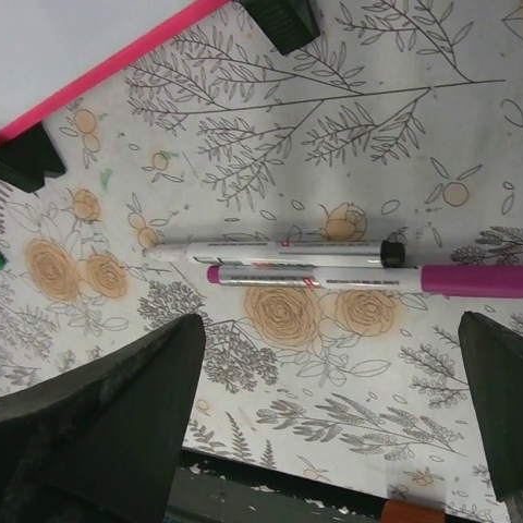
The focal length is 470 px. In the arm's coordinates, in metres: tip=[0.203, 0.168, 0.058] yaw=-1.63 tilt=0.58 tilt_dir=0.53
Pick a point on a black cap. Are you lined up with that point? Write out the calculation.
Black cap: pixel (391, 250)
Spot straight below the gripper: (371, 269)
Offset right in the picture ≈ 0.007 m
Offset up in the picture ≈ 0.008 m
Picture right, in the arm's axes = (cos(yaw), sin(yaw)) = (cos(-1.63), sin(-1.63)) = (-0.059, -0.998)
Picture up, in the arm's axes = (-sin(yaw), cos(yaw)) = (0.998, -0.059)
Move = offset right · picture right + offset up · picture up = 0.007 · (-0.059, -0.998) + 0.008 · (0.998, -0.059) = (0.008, -0.007) m
Goal = tip + move = (0.203, 0.168) + (0.008, -0.007) = (0.211, 0.161) m
Distance to move = √(0.008² + (-0.007)²) = 0.011 m
Lined up (within 0.02 m)? 0.011 < 0.02, so yes
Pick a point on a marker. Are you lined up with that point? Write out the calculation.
Marker: pixel (452, 280)
Spot straight below the gripper: (371, 269)
Offset right in the picture ≈ 0.031 m
Offset up in the picture ≈ 0.000 m
Picture right, in the arm's axes = (cos(yaw), sin(yaw)) = (cos(-1.63), sin(-1.63)) = (-0.059, -0.998)
Picture up, in the arm's axes = (-sin(yaw), cos(yaw)) = (0.998, -0.059)
Move = offset right · picture right + offset up · picture up = 0.031 · (-0.059, -0.998) + 0.000 · (0.998, -0.059) = (-0.002, -0.031) m
Goal = tip + move = (0.203, 0.168) + (-0.002, -0.031) = (0.201, 0.137) m
Distance to move = √((-0.002)² + (-0.031)²) = 0.031 m
Lined up (within 0.02 m)? 0.031 ≥ 0.02, so no
